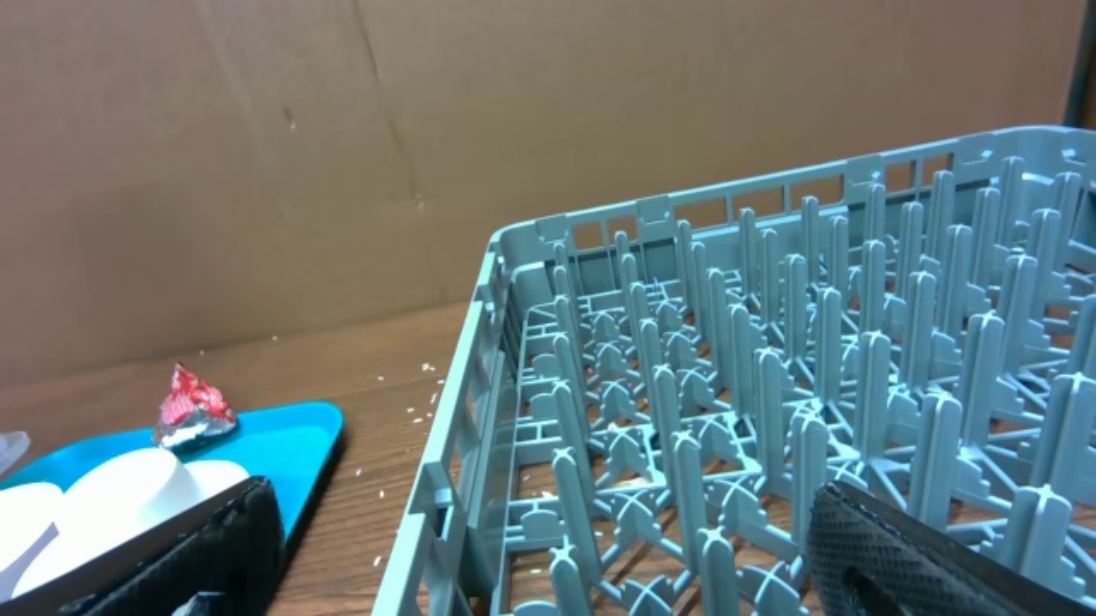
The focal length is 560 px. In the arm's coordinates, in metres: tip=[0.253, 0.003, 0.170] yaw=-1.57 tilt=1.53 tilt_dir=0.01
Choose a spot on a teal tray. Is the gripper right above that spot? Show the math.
Teal tray: pixel (283, 442)
Going straight down, the gripper lands: below the image
Error right in the image ≈ -0.257 m
Error up in the image ≈ 0.282 m
Image right, in the arm's axes = (cos(yaw), sin(yaw)) = (cos(-1.57), sin(-1.57)) = (0.001, -1.000)
Image up, in the arm's axes = (-sin(yaw), cos(yaw)) = (1.000, 0.001)
Move = error right × image right + error up × image up = -0.257 × (0.001, -1.000) + 0.282 × (1.000, 0.001) = (0.282, 0.257) m
Goal = tip + move = (0.253, 0.003) + (0.282, 0.257) = (0.535, 0.260) m
Distance to move = √(0.282² + 0.257²) = 0.382 m
Lined up (within 0.02 m)? 0.382 ≥ 0.02, so no
